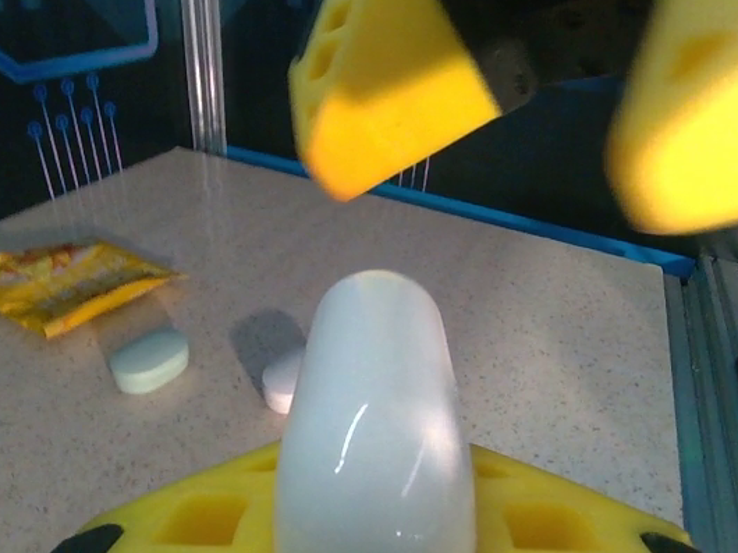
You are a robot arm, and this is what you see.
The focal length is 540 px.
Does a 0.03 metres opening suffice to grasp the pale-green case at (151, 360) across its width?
No.
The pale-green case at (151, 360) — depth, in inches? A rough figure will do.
Depth: 16 inches.
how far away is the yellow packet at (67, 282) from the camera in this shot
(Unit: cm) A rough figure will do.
49 centimetres or so.
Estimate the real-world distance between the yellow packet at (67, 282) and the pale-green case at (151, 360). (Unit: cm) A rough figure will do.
Roughly 15 centimetres in a straight line.
